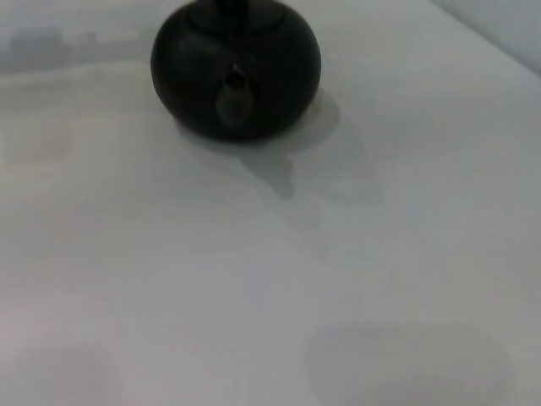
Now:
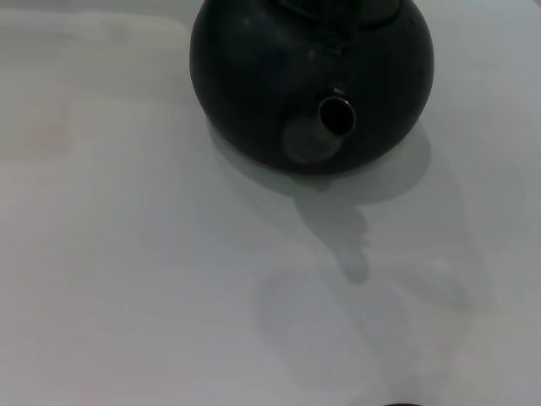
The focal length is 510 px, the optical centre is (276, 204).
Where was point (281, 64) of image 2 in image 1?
[208, 64]
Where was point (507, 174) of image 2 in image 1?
[397, 118]
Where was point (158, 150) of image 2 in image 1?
[143, 145]
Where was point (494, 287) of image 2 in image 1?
[384, 187]
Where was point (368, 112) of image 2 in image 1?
[272, 84]
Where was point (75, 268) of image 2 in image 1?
[98, 219]
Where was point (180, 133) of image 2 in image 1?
[157, 132]
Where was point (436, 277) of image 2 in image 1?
[343, 187]
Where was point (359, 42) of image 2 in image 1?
[255, 41]
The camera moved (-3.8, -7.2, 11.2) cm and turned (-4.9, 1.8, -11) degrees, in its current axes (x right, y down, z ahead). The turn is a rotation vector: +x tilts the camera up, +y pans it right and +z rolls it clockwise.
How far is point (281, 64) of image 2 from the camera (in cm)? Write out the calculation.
Match in image 1: (208, 64)
Lens distortion: small
Without the rotation = (208, 64) rotated by (4.9, -1.8, 11) degrees = (223, 3)
Disparity in y = 3 - 64 = -61 px
Pixels from centre = 3 - 204 = -201 px
Depth = (focal length × move down - pixels from centre × move ahead) / disparity = (510 × (-7.2) - (-201) × 11.2) / (-61) = (-3672 - (-2251.2)) / (-61) = -1420.8 / (-61) = 23.3 cm
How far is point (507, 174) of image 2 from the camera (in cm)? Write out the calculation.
Match in image 1: (397, 118)
Lens distortion: small
Without the rotation = (397, 118) rotated by (4.9, -1.8, 11) degrees = (401, 97)
Disparity in x = 401 - 507 = -106 px
Pixels from centre = 401 - 276 = 125 px
Depth = (focal length × move right - pixels from centre × move ahead) / disparity = (510 × (-3.8) - 125 × 11.2) / (-106) = (-1938 - 1400) / (-106) = -3338 / (-106) = 31.5 cm
